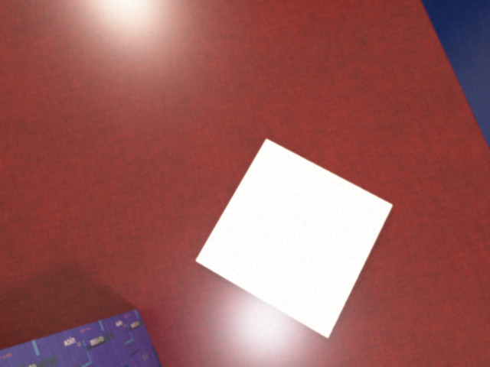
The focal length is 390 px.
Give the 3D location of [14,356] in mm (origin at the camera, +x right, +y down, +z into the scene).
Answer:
(-68, 51, 114)

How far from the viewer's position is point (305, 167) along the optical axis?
26.0cm

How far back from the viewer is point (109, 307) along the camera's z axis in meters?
0.245

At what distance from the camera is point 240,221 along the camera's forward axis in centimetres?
25.2

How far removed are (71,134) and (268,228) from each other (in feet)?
0.499

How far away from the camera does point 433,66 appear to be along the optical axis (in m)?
0.281

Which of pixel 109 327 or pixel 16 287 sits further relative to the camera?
pixel 16 287

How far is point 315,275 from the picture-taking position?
0.244 m

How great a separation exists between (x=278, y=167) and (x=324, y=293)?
86mm

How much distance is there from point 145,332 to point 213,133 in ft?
0.447

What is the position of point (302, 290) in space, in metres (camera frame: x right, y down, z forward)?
(0.036, 0.067, 0.242)

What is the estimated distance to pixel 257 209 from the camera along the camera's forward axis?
10.00 inches

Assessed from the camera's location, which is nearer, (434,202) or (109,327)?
(109,327)

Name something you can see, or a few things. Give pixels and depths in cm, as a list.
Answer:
- tile [295, 236]: 25.0 cm

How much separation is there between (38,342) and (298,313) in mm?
152

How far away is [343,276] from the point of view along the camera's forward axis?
0.243 meters

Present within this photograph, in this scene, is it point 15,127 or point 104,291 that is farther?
point 15,127

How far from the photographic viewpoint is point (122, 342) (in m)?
0.195
